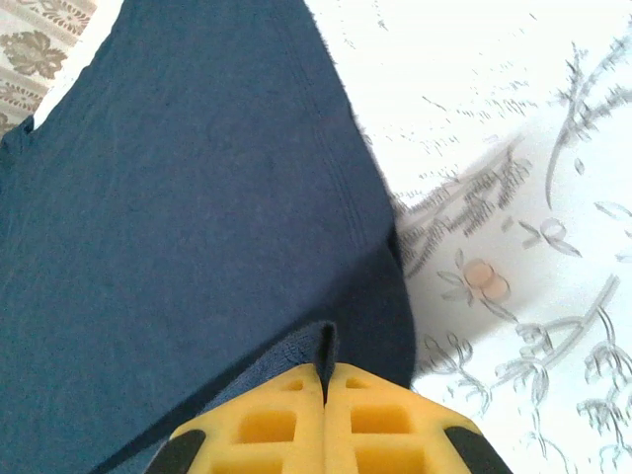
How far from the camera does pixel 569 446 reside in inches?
4.67

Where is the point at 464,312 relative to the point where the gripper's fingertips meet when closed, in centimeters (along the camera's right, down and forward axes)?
(5.4, -0.7, 5.2)

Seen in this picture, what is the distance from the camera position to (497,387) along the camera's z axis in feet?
0.438

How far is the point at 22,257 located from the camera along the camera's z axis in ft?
1.438

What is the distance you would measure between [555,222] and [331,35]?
15.6cm

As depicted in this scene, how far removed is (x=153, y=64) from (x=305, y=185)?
23.0 cm

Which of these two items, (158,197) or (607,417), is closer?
(607,417)

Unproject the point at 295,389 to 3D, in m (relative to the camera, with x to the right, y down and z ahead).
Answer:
(-0.005, 0.031, 0.079)

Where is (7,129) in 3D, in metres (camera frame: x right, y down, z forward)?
(-0.461, -0.158, 0.564)

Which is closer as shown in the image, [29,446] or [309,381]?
[309,381]

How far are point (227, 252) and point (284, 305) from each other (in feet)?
0.187

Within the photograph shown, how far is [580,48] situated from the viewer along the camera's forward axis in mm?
139

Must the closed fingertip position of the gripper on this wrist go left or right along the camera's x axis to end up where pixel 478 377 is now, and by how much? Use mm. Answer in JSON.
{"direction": "right", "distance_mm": 56}

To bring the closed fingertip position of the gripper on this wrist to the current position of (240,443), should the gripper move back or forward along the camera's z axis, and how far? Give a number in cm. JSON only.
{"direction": "back", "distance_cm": 3.3}

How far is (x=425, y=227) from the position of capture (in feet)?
0.528

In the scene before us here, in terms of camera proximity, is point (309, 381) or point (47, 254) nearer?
point (309, 381)

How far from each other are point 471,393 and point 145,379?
209mm

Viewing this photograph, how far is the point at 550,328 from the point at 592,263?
25 mm

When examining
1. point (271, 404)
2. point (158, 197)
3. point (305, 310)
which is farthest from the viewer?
point (158, 197)

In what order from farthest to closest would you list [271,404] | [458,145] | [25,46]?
[25,46] > [458,145] > [271,404]

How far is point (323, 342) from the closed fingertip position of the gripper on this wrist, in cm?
1.0

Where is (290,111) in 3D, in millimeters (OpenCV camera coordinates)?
(-16, -73, 223)

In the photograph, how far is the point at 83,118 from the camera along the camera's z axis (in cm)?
41.2

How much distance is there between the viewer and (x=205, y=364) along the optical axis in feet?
0.731

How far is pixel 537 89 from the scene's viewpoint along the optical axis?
0.475 feet

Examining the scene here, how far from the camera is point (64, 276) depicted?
14.21 inches

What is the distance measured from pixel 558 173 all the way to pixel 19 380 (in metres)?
0.479
